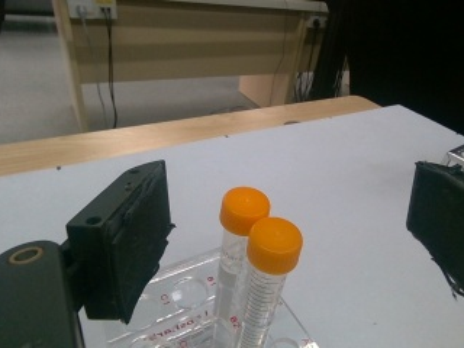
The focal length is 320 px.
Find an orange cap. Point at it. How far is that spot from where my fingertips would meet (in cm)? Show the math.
Where the fingertips would meet: pixel (284, 179), depth ≈ 11.2 cm
Orange cap: pixel (274, 238), depth ≈ 11.9 cm
Forward = object depth - fingertip depth = 11.9 - 11.2 = 0.7 cm
Right of the fingertips ≈ -0.3 cm
Down from the fingertips ≈ 2.2 cm
Distance = sqrt(forward^2 + right^2 + down^2) = sqrt(0.7^2 + (-0.3)^2 + 2.2^2) = 2.3 cm
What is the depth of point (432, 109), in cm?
119.1
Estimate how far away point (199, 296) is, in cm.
15.1
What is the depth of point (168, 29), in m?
1.416
